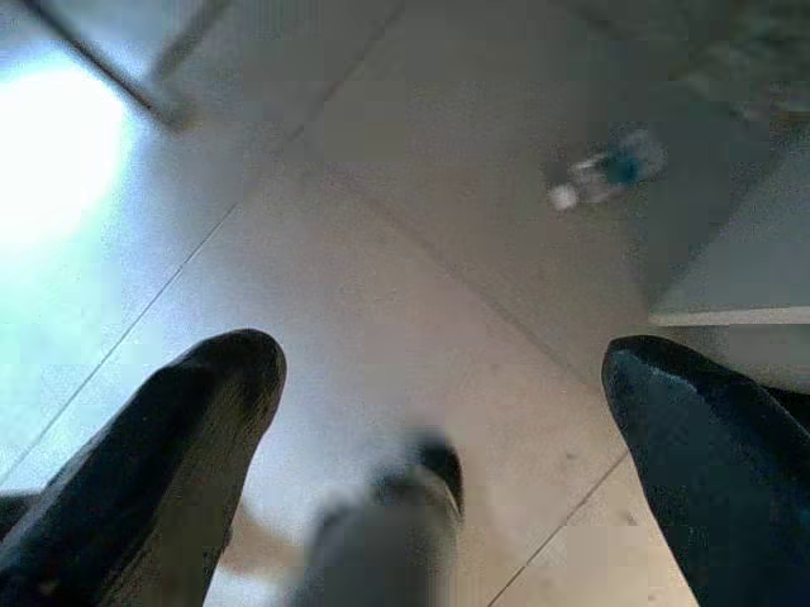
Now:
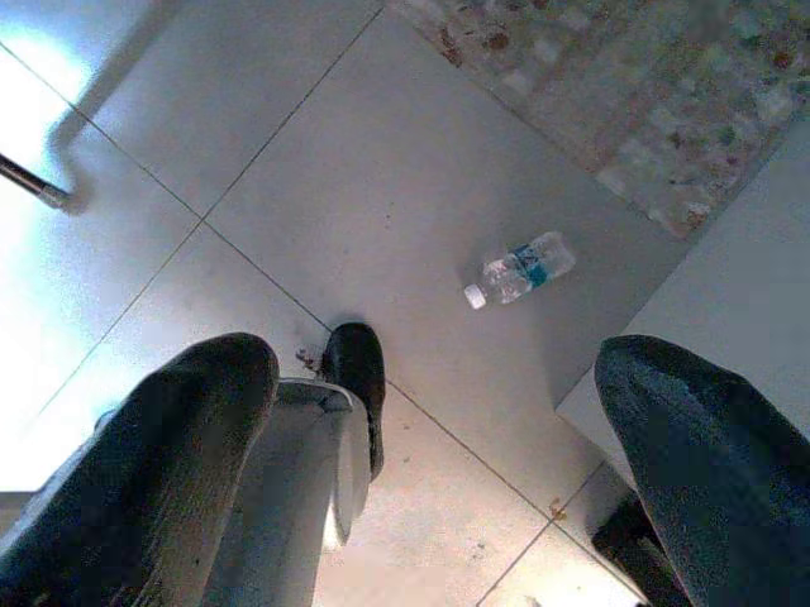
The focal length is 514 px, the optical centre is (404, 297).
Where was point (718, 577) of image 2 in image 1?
on the gripper
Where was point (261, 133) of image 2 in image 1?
[348, 53]
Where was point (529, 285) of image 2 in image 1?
[618, 184]
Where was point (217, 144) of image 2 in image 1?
[306, 65]
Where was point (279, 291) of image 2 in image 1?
[364, 202]
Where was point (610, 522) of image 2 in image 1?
hidden
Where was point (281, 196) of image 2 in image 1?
[367, 111]
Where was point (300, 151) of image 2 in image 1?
[385, 68]
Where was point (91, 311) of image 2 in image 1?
[188, 226]
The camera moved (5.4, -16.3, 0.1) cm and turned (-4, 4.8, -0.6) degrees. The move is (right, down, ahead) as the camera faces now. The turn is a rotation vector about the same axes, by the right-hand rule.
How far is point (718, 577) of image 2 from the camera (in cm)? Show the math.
In image 1: it moves with the camera, so can't triangulate
Depth ≈ 6.7 cm
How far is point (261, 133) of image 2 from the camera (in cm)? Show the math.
In image 1: (348, 53)
Lens distortion: small
With the camera's turn undone = (348, 53) rotated by (4, -4.8, 0.6) degrees = (304, 3)
Parallax in y = 3 − 133 = -130 px
Pixels from centre = 3 − 297 = -294 px
Depth = (focal length × move down − pixels from centre × move ahead) ÷ parallax = (514 × (-16.3) − (-294) × 0.1) ÷ (-130) = (-8378.2 − (-29.4)) ÷ (-130) = -8348.8 ÷ (-130) = 64.2 cm
